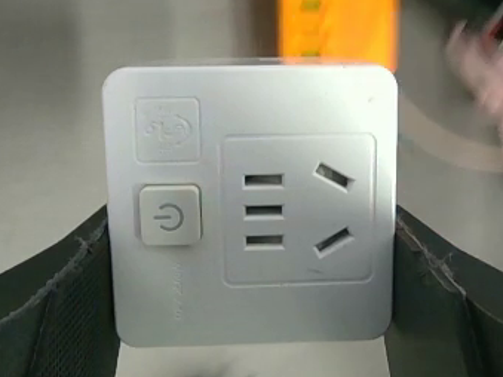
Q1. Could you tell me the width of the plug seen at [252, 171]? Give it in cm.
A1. 5.7

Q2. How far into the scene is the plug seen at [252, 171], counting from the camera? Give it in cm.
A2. 11.5

